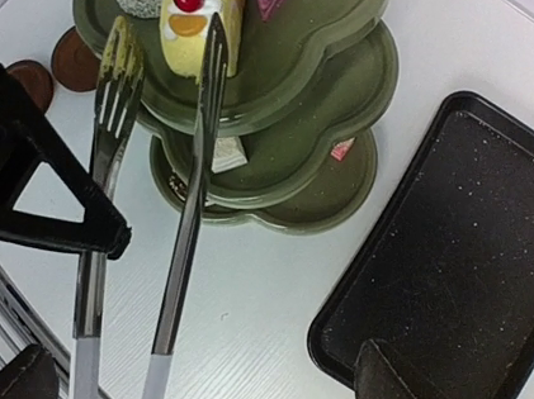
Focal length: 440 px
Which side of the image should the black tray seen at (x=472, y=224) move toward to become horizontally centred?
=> Left.
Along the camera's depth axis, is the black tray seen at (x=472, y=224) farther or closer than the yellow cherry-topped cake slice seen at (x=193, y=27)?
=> Farther.
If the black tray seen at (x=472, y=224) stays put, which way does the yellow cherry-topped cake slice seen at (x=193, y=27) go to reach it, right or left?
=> Right.
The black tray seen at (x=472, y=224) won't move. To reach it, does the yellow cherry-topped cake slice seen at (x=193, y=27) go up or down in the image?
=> Down.
